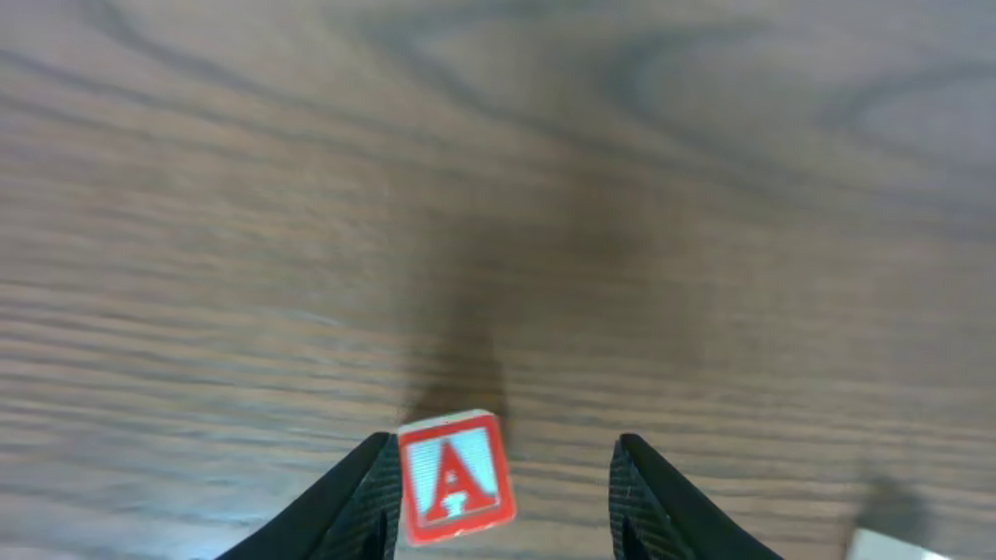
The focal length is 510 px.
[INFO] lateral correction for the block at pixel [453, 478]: left
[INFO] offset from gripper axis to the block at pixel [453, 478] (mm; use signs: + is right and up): (-12, -34)
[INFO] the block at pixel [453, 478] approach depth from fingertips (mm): 26
